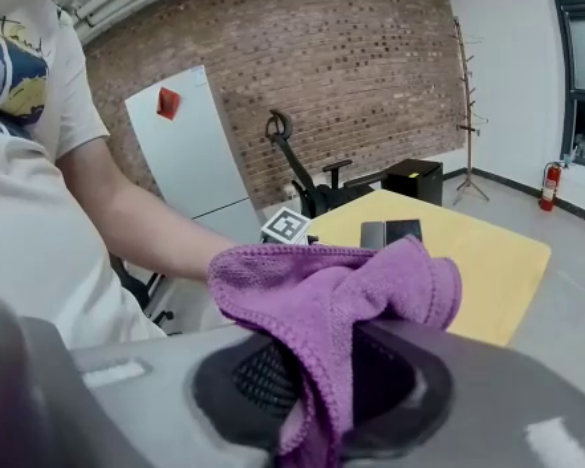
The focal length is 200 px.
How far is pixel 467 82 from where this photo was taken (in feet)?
3.109

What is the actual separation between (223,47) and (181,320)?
2160 millimetres

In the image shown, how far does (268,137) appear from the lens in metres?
1.035

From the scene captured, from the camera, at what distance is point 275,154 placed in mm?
1661

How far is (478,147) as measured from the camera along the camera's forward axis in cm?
157.1

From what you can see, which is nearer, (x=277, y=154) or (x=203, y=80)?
(x=203, y=80)

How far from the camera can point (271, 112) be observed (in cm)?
96.9

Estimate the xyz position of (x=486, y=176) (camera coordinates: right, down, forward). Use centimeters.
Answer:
(223.0, -62.7, 161.9)

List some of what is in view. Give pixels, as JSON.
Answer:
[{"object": "cloth", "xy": [334, 291]}]

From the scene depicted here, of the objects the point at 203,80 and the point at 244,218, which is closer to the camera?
the point at 203,80

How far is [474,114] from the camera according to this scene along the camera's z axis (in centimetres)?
143.4

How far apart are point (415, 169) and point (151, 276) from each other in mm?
2590

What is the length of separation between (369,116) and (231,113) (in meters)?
1.206

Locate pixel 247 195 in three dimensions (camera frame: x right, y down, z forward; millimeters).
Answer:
(-282, -234, 1229)

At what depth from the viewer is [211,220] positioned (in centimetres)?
126.0

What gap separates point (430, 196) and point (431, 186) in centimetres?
8.5

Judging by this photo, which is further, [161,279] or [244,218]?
[161,279]

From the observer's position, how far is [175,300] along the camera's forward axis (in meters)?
1.709
